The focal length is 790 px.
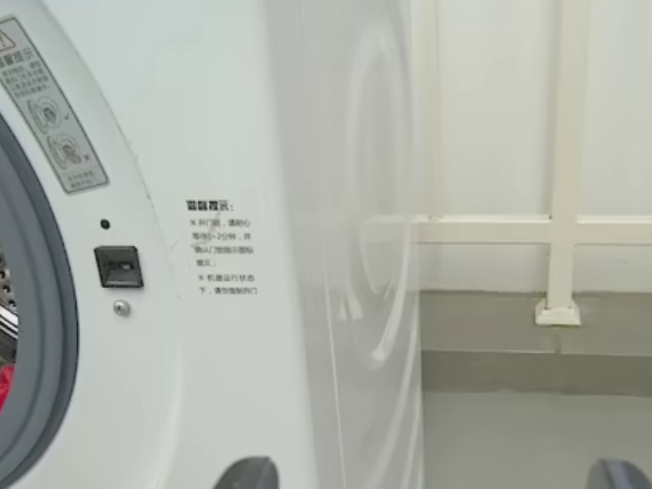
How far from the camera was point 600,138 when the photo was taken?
1113 millimetres

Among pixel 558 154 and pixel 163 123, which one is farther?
pixel 558 154

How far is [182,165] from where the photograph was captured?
353 mm

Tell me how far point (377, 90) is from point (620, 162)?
71.3 cm

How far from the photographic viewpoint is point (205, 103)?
1.123 feet

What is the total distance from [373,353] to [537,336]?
64.3cm

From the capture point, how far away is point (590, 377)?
1056 mm

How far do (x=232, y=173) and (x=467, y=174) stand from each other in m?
0.84

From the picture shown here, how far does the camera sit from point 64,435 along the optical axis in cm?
44.3

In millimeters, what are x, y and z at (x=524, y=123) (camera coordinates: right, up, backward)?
(278, 168, -1113)

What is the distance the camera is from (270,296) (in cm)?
36.5

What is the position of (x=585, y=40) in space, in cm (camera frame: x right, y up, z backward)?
(33.2, 26.0, -101.9)

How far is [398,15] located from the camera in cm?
57.0

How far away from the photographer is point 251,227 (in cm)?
35.6

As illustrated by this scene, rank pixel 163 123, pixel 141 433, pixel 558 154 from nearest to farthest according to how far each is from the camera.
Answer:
1. pixel 163 123
2. pixel 141 433
3. pixel 558 154

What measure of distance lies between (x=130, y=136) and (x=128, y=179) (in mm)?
30

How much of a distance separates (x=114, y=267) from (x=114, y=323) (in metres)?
0.03

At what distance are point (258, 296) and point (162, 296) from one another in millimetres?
57

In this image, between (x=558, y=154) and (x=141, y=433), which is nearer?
(x=141, y=433)

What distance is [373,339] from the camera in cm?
51.7

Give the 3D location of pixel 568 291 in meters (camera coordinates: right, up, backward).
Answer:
(0.351, -0.067, -1.121)

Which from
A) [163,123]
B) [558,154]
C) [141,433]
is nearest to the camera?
[163,123]
